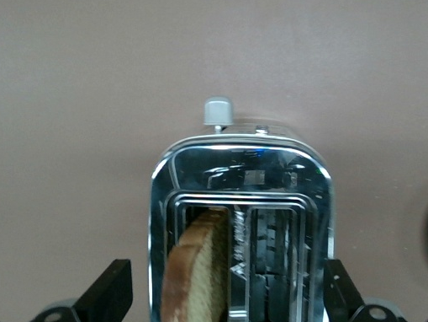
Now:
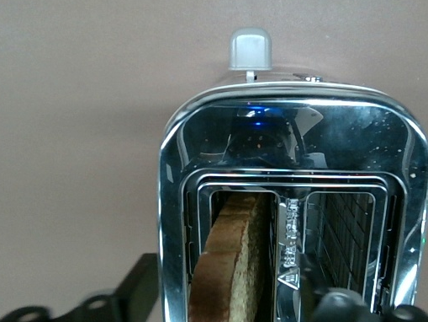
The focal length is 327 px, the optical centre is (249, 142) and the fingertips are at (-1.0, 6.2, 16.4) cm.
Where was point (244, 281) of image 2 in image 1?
[207, 273]
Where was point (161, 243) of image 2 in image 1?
[149, 243]
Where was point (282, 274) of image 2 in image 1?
[233, 267]
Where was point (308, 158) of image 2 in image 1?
[249, 184]
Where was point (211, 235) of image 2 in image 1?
[182, 236]
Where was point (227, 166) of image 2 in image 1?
[195, 189]
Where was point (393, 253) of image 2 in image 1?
[311, 253]
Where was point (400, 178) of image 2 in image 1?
[311, 198]
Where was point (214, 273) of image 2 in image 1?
[181, 258]
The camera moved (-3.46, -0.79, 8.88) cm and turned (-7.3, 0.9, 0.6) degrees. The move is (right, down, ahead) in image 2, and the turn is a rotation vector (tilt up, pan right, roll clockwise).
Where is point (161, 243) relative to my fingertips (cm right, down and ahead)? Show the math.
Match in image 1: (149, 243)
Lens distortion: small
With the camera's turn undone = (149, 243) rotated by (7.3, -0.9, -0.6) degrees = (147, 200)
Shift in y = 200 - 243 = -43 px
Pixels from centre = 200 - 142 = 58 px
Depth = (focal length × move down - pixels from centre × move ahead) / shift = (327 × (-0.79) - 58 × 8.88) / (-43) = (-258.33 - 515.04) / (-43) = -773.37 / (-43) = 18.0 cm
Right of the camera = (x - centre x) × depth / focal length = (161 - 249) × 18.0 / 327 = -4.8 cm
Down from the camera = (y - centre y) × depth / focal length = (243 - 142) × 18.0 / 327 = 5.6 cm
From the fingertips = (right, down, depth) - fingertips = (-4.8, 5.6, 18.0) - (-1.0, 6.2, 16.4) = (-3.8, -0.6, 1.6) cm
Between the fingers? no
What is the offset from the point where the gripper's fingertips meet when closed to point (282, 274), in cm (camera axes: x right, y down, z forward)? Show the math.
Match in image 1: (233, 267)
Lens distortion: small
With the camera's turn undone = (233, 267) rotated by (7.3, -0.9, -0.6) degrees = (230, 221)
Shift in y = 221 - 274 = -53 px
Pixels from centre = 221 - 142 = 79 px
Depth = (focal length × move down - pixels from centre × move ahead) / shift = (327 × (-0.79) - 79 × 8.88) / (-53) = (-258.33 - 701.52) / (-53) = -959.85 / (-53) = 18.1 cm
Right of the camera = (x - centre x) × depth / focal length = (282 - 249) × 18.1 / 327 = 1.8 cm
Down from the camera = (y - centre y) × depth / focal length = (274 - 142) × 18.1 / 327 = 7.3 cm
From the fingertips = (right, down, depth) - fingertips = (1.8, 7.3, 18.1) - (-1.0, 6.2, 16.4) = (2.8, 1.1, 1.7) cm
Between the fingers? no
